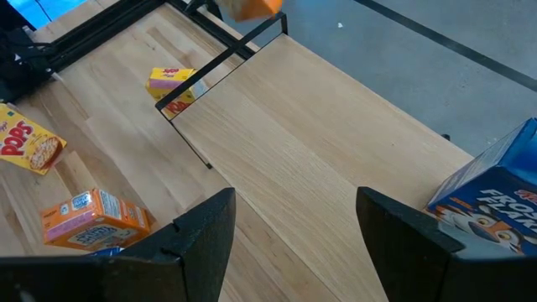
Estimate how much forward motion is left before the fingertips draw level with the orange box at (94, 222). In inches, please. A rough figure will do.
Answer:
Around 7 in to go.
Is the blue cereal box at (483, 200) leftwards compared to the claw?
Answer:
no
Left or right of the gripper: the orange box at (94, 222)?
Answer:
Left!
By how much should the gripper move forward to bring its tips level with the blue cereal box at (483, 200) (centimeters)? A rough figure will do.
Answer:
Close to 6 cm.
